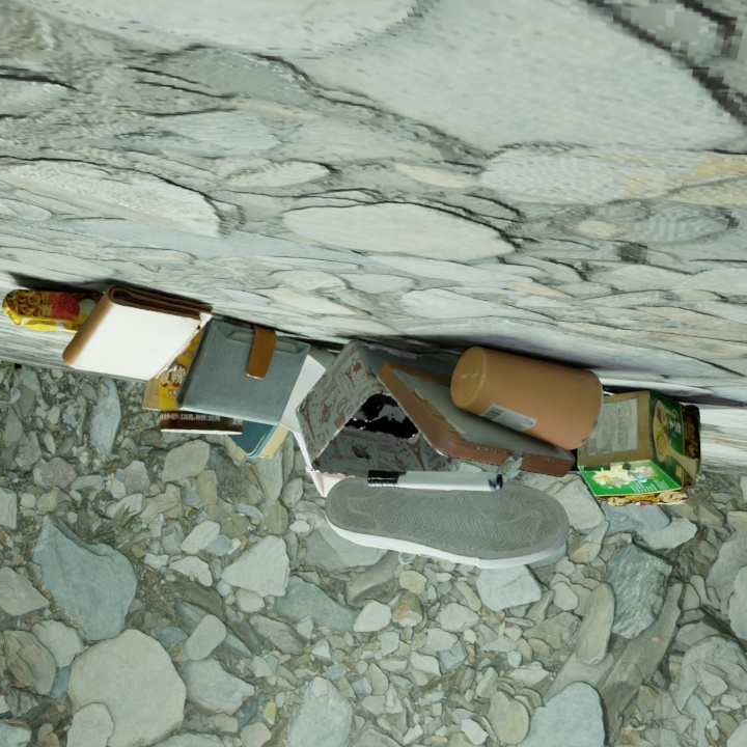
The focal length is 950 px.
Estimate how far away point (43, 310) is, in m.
0.958
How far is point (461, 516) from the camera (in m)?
0.923
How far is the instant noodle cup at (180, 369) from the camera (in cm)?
107.4
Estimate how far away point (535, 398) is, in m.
0.839
